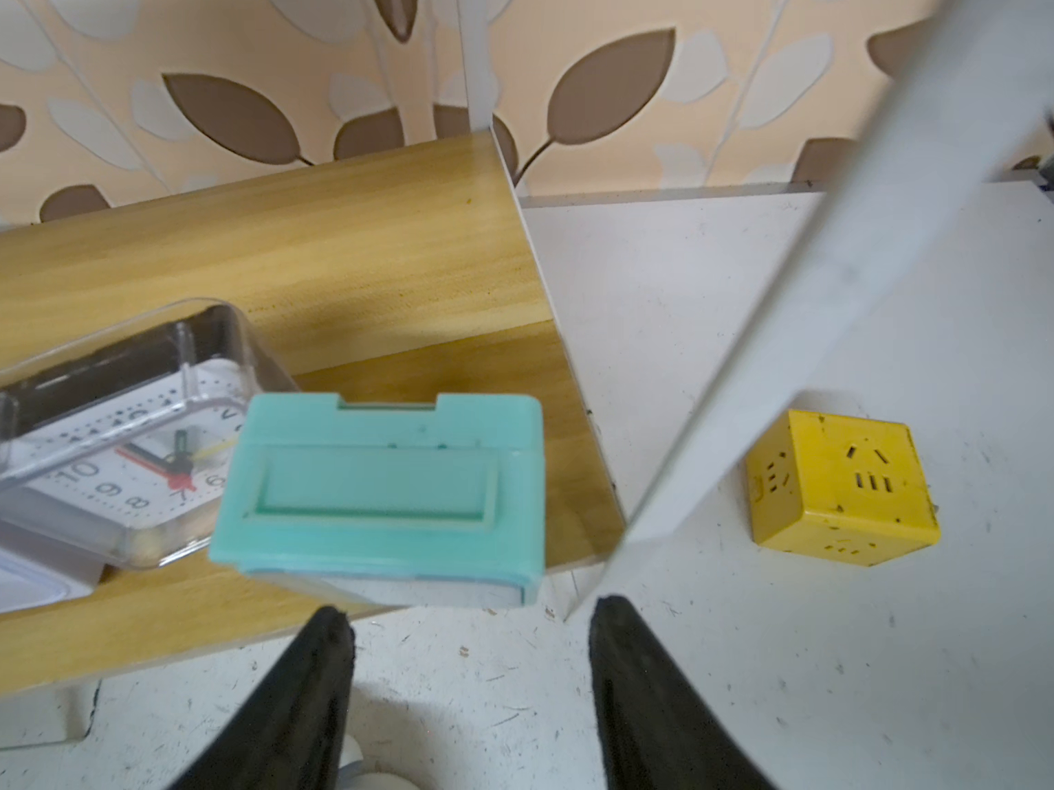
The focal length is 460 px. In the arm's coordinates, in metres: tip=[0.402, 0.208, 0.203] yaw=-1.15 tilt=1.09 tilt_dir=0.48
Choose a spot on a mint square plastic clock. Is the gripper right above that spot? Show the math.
Mint square plastic clock: pixel (378, 493)
Where the gripper would land: (503, 689)
Offset right in the picture: about -0.014 m
Offset up in the picture: about 0.017 m
Picture right, in the arm's axes = (cos(yaw), sin(yaw)) = (cos(-1.15), sin(-1.15)) = (0.408, -0.913)
Picture up, in the arm's axes = (-sin(yaw), cos(yaw)) = (0.913, 0.408)
Move = offset right * picture right + offset up * picture up = -0.014 * (0.408, -0.913) + 0.017 * (0.913, 0.408) = (0.010, 0.020) m
Goal = tip + move = (0.402, 0.208) + (0.010, 0.020) = (0.412, 0.228) m
Distance to move = sqrt(0.010^2 + 0.020^2) = 0.022 m
Lined up (within 0.02 m)? 0.022 >= 0.02, so no
